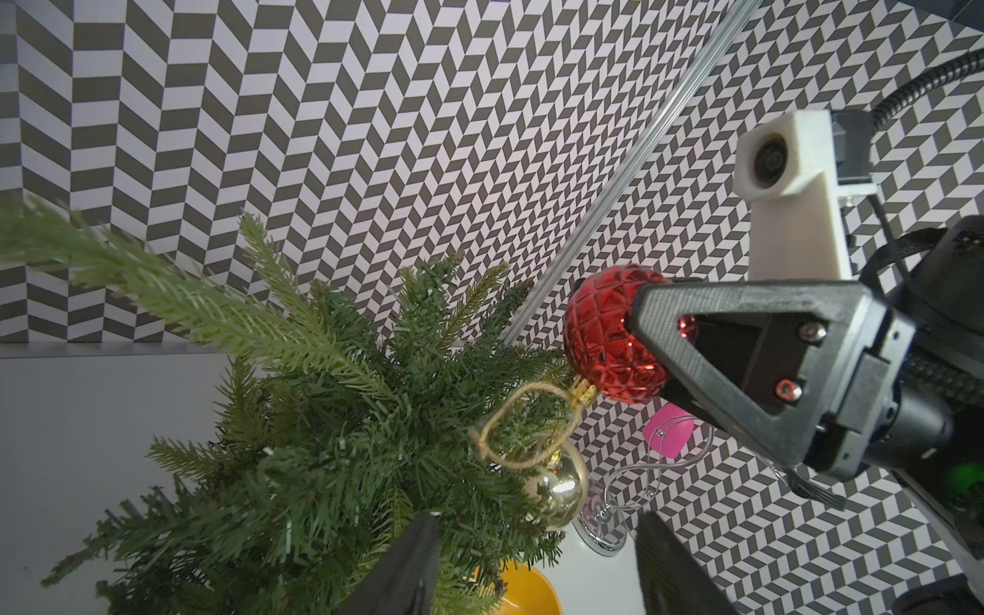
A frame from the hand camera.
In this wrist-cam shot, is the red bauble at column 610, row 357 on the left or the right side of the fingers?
Right
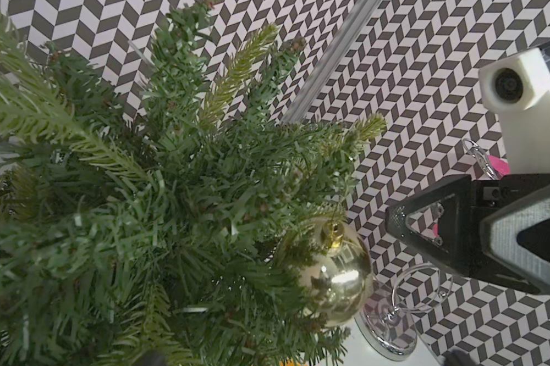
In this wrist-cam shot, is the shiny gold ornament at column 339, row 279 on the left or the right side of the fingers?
Right
